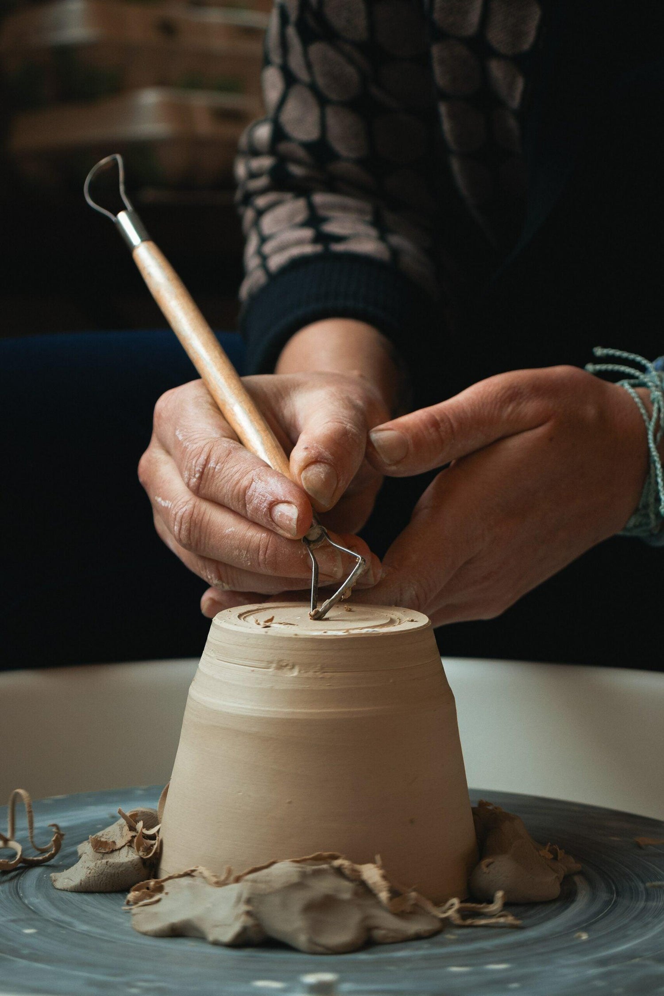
- the knit cuff distance from lens: 73.4 centimeters
- the pottery trimming tool tip-to-tip length: 19.2 centimeters
- less depth (the tapered clay vessel vs the pottery trimming tool): the tapered clay vessel
- the knit cuff span: 8.9 centimeters
